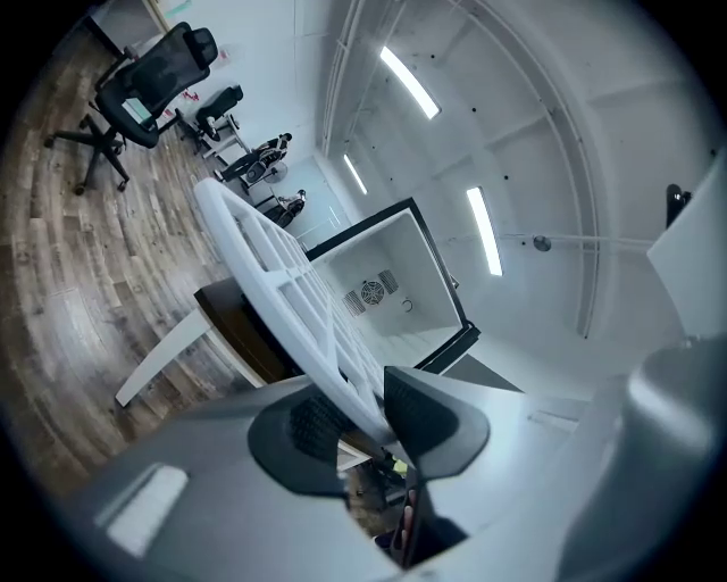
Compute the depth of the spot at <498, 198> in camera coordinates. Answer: about 1.89 m
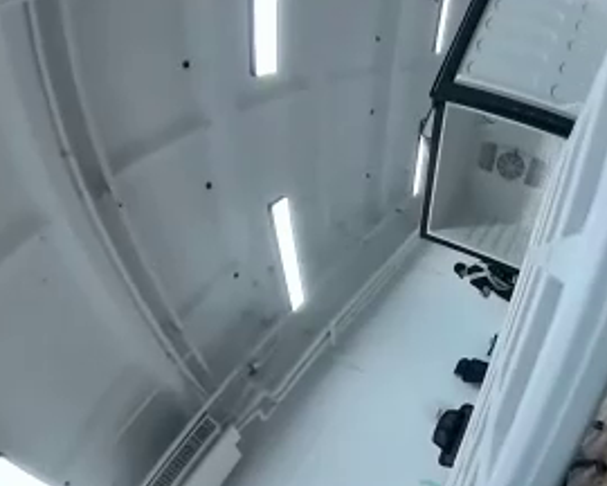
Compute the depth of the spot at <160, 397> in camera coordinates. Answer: about 2.88 m
